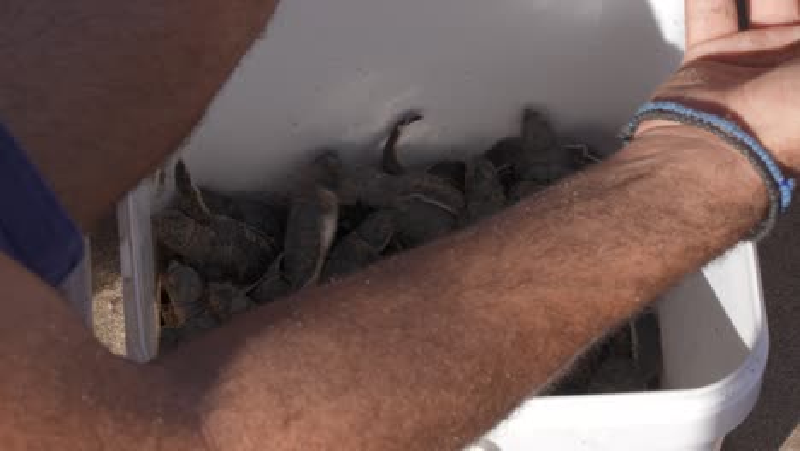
A straight line from the blue beaded bracelet near (734, 139) to the spot at pixel (424, 368) would be 15.0 centimetres long.
The distance between the lens and the blue beaded bracelet is 54.4 centimetres.
The actual distance between the spot at pixel (582, 335) and the baby sea turtle near (311, 222) is close to 26.1 centimetres.
